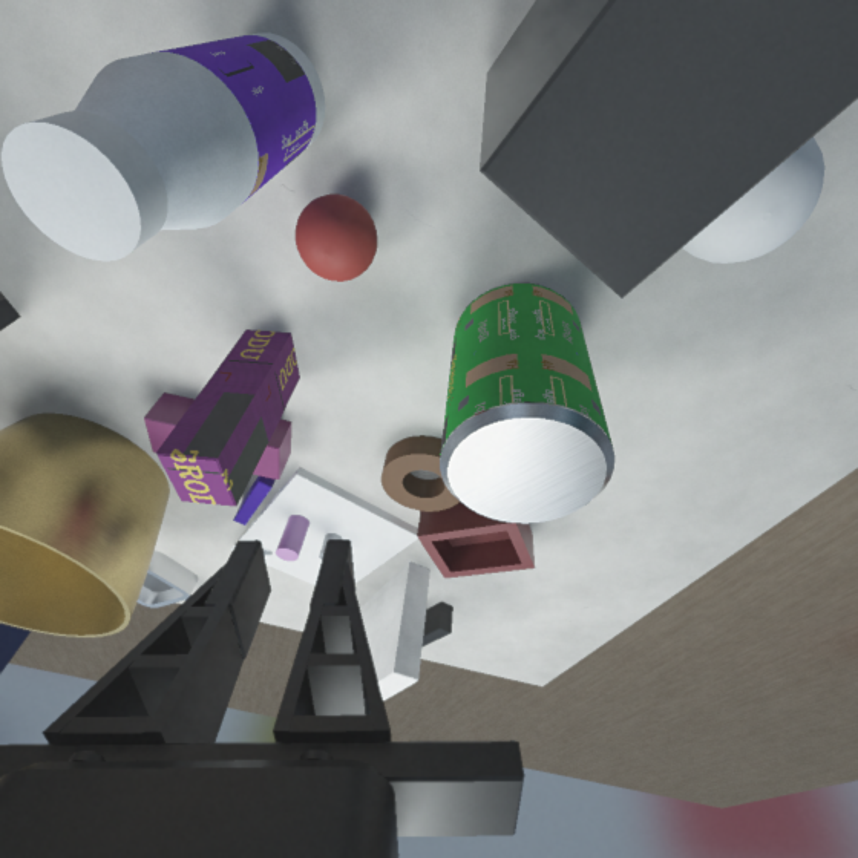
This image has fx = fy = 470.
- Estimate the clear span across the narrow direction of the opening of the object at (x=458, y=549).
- ~4.7 cm
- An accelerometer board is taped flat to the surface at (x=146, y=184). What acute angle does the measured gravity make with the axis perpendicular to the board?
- ~90°
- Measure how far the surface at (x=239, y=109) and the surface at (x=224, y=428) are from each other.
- ~13.7 cm
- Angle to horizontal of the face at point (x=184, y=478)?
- ~0°
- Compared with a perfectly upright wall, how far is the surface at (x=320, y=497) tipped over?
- ~89°
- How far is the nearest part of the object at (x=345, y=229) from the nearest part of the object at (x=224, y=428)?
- ~5.9 cm
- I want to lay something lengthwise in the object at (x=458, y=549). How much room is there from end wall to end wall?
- ~6.2 cm
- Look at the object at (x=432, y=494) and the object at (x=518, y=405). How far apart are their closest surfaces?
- ~6.0 cm
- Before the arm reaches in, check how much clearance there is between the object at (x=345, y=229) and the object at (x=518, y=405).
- ~5.7 cm
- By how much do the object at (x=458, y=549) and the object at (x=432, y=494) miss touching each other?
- ~0.9 cm
